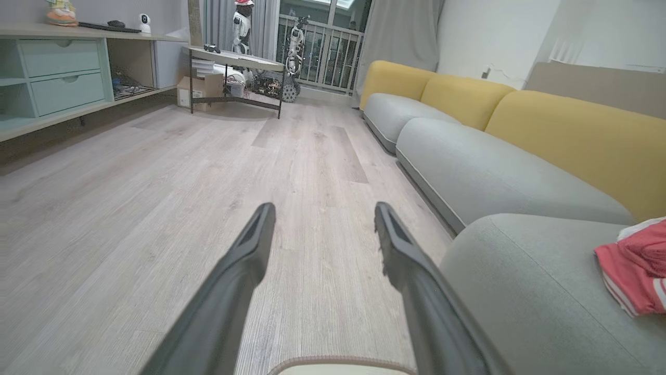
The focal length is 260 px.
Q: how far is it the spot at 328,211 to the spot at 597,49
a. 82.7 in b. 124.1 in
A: a
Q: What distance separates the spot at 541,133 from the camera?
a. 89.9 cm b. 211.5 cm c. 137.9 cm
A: c
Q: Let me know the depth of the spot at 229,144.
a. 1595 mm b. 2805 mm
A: a
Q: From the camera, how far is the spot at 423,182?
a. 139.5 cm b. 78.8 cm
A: a
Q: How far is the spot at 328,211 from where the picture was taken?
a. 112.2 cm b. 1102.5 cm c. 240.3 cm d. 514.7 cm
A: a
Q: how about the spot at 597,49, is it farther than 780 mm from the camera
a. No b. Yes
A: b
